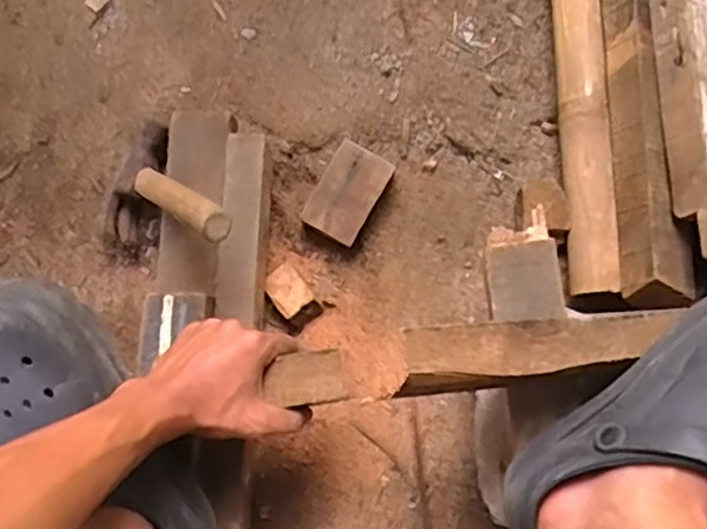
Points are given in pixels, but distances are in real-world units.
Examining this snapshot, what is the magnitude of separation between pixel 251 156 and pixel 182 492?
1.020 ft

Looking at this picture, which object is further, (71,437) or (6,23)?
(6,23)

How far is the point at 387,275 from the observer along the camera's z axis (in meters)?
0.73

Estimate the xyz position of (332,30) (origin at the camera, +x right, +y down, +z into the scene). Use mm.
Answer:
(-22, -255, 765)

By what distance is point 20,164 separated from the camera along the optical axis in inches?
29.89

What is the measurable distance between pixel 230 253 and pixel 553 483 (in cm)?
35.1

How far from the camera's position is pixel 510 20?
2.499 feet

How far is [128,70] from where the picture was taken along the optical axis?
77.0 cm

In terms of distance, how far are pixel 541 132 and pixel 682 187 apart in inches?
6.30

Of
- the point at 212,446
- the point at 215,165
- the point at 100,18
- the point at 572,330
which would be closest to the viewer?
the point at 572,330

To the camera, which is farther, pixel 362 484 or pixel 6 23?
pixel 6 23

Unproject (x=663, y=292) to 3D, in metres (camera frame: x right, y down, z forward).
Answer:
(0.277, 0.025, 0.627)

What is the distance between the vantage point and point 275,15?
77.4cm

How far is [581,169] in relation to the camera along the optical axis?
2.221 feet

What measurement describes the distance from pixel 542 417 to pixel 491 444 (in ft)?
0.19

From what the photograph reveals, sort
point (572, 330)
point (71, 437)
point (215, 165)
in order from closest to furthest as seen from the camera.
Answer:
point (71, 437)
point (572, 330)
point (215, 165)

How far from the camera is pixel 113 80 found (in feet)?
2.52

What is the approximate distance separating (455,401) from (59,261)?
43.4 cm

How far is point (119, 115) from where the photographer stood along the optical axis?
2.490ft

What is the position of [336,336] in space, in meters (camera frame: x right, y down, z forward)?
(-0.017, 0.073, 0.710)

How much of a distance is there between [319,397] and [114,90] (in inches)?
17.21

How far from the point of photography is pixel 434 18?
0.76m

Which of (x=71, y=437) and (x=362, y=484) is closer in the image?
(x=71, y=437)
